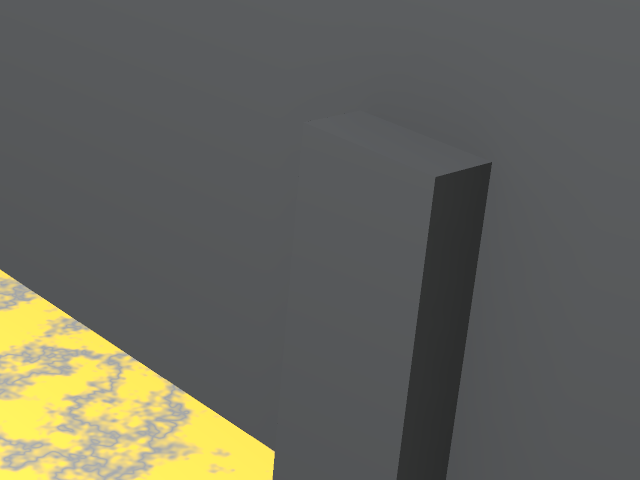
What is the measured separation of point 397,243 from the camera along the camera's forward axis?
0.40 meters

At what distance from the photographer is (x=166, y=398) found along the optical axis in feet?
2.65

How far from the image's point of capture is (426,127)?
0.41m

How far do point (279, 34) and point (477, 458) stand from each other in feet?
0.51

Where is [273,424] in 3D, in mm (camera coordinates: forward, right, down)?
(502, -17, 69)

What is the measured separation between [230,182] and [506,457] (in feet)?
0.48

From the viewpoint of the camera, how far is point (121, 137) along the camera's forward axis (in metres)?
0.54

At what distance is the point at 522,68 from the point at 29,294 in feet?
1.98

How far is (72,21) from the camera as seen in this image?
54.3cm

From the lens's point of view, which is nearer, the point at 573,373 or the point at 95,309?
the point at 573,373

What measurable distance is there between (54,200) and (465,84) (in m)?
0.24

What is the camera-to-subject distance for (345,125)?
0.41 m

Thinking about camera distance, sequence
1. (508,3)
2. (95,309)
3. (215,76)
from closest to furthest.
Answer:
1. (508,3)
2. (215,76)
3. (95,309)

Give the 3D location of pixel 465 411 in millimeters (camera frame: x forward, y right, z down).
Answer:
(427, 46, 54)

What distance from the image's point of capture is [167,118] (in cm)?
51.0

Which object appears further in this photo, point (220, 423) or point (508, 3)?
point (220, 423)

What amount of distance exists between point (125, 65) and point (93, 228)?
78 millimetres

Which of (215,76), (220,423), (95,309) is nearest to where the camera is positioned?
(215,76)

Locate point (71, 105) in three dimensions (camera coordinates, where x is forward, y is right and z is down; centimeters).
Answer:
(55.6, -10.3, -5.6)

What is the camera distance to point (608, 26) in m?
0.36

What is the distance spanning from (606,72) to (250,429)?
0.714ft

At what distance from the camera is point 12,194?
1.991 feet
